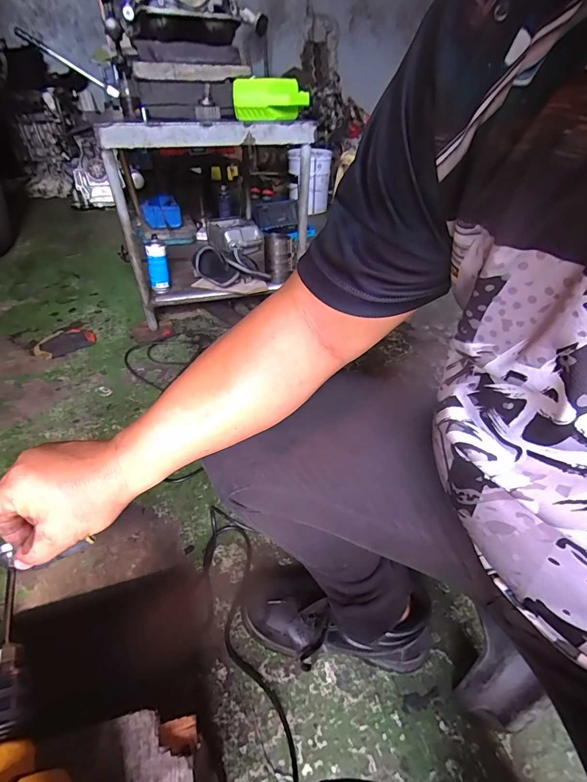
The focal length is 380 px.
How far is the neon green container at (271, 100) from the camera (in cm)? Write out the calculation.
Opposite edges: (232, 100), (310, 98)
Actual span ≈ 22.3 cm
Apparent span = √((310 − 232)² + (100 − 98)²) = 78 px
Distance from the camera = focal length × actual span / apparent span = 380 × 22.3 / 78 = 108.6 cm
